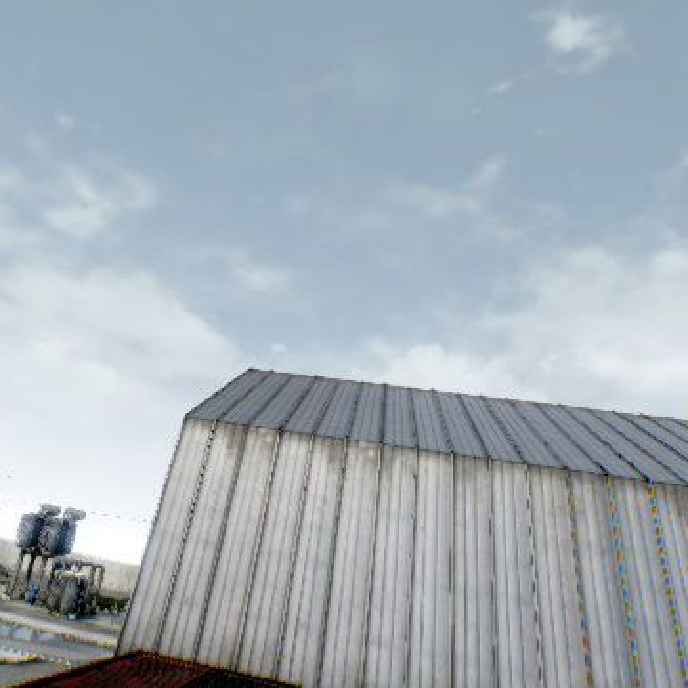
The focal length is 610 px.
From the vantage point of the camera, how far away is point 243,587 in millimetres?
23640

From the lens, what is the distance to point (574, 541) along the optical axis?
24.8 metres

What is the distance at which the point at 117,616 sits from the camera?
52.1m

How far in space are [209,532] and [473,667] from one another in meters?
10.3

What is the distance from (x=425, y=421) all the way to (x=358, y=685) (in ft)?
41.2

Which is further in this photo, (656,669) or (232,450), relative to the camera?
(232,450)

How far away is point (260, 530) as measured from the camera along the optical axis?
2466 centimetres

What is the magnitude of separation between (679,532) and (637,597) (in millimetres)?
3075

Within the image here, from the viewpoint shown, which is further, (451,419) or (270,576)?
(451,419)

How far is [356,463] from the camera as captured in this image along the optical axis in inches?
1037

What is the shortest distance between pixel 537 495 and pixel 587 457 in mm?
3994

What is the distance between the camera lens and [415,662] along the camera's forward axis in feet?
74.1

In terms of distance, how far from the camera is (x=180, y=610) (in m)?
23.1

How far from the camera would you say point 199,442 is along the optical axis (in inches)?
1051

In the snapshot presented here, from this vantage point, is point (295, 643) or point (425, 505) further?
point (425, 505)

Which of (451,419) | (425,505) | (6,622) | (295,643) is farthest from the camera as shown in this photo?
(6,622)

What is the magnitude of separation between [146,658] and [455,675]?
406 inches

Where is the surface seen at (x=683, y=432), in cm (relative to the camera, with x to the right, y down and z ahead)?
(1712, 441, 3529)

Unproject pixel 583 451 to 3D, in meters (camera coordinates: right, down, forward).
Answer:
(10.11, 4.58, 29.16)

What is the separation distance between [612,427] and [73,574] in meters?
38.1

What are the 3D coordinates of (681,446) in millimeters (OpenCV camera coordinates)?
(15572, 4672, 32353)

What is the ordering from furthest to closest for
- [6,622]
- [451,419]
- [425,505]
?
[6,622] > [451,419] > [425,505]

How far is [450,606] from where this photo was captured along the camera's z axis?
23.5 m
